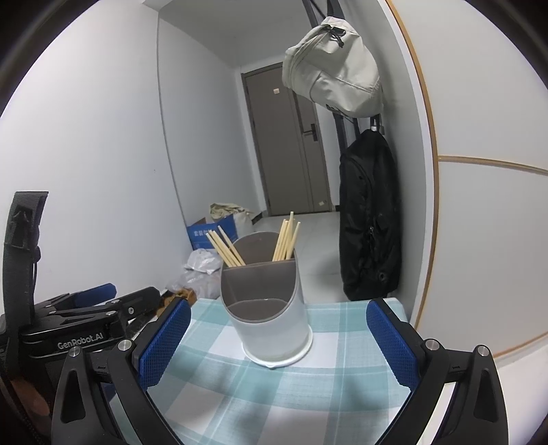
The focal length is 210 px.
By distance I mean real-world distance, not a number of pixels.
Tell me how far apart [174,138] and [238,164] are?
3.254ft

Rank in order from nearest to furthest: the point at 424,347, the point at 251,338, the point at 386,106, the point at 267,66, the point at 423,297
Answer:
the point at 424,347 < the point at 251,338 < the point at 423,297 < the point at 386,106 < the point at 267,66

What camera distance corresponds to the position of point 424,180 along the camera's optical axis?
265 mm

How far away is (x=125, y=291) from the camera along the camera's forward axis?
918 mm

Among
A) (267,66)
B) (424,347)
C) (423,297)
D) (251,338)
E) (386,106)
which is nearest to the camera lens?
(424,347)

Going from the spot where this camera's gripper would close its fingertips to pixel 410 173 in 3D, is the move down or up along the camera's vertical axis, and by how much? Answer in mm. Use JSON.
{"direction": "up", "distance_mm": 158}

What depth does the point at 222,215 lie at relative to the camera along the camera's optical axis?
5.429 feet

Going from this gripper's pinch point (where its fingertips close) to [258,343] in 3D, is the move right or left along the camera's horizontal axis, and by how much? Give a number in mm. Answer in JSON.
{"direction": "left", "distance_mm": 30}

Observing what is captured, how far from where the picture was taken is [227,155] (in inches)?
80.72

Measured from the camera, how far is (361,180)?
41.6 cm

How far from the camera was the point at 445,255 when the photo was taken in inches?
11.21

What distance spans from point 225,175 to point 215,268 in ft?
3.580

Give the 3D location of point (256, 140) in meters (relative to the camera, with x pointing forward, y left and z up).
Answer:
(2.473, 0.302, 1.225)

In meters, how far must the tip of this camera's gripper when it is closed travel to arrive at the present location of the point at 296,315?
0.144

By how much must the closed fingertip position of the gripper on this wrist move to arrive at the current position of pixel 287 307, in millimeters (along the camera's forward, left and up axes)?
(109, -7, -47)

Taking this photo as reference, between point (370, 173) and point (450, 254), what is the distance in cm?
23.7

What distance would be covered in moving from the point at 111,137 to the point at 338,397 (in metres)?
1.422

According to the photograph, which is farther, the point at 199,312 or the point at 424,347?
the point at 199,312

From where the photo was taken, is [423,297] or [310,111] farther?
[310,111]

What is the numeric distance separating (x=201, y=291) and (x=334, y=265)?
32.94 inches

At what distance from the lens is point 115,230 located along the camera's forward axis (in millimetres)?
897

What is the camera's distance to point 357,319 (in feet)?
1.088

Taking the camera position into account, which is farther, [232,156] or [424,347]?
[232,156]

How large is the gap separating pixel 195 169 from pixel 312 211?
1.559 m

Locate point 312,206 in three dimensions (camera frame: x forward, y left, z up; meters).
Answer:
(2.629, -0.408, 0.389)

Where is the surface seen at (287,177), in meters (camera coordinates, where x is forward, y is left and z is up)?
(2.575, -0.096, 0.741)

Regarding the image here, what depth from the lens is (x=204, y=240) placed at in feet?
4.724
